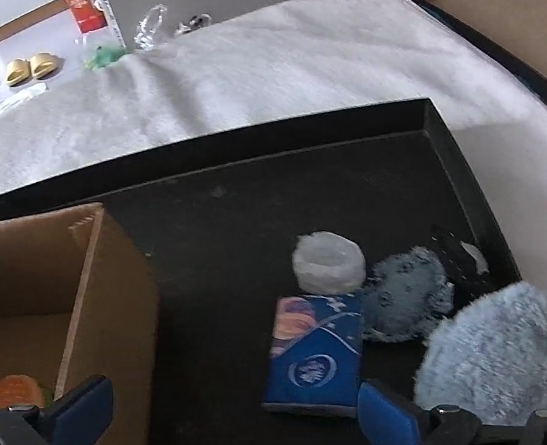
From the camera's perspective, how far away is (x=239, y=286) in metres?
0.306

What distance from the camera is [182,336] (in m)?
0.288

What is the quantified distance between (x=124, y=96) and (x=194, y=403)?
0.396m

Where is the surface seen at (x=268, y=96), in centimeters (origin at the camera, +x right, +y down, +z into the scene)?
(-0.4, -12.9, 46.1)

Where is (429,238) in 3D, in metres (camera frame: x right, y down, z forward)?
(0.109, 0.009, 0.309)

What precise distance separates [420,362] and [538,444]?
0.607 ft

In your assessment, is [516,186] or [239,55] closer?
[516,186]

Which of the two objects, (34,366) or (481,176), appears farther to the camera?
(481,176)

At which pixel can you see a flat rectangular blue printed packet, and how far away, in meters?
[315, 353], 0.243 meters

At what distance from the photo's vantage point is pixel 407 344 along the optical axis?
0.843ft

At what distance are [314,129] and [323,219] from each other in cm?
8.5

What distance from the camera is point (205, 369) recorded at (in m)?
0.269

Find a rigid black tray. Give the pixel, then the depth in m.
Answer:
(457, 161), 0.321 m

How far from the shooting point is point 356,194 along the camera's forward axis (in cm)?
34.5

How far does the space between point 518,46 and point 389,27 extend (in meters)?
0.163

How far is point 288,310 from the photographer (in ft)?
0.880

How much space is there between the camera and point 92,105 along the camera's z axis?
530 mm

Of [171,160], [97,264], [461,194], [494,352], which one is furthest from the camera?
[171,160]

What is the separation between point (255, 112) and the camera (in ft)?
1.475
